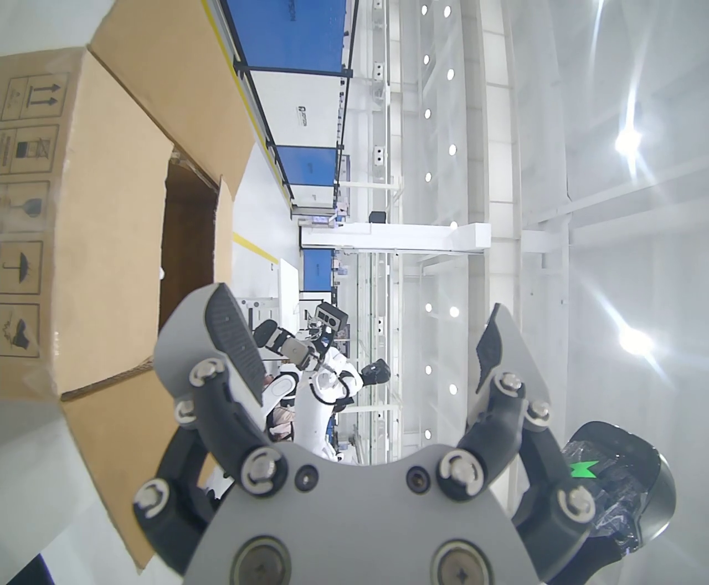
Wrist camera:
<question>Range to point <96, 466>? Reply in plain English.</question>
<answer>Estimated at 0.15 m.</answer>
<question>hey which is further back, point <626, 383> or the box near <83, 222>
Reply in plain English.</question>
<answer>Point <626, 383> sits farther back.</answer>
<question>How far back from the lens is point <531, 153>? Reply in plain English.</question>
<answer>Looks like 4.63 m.</answer>
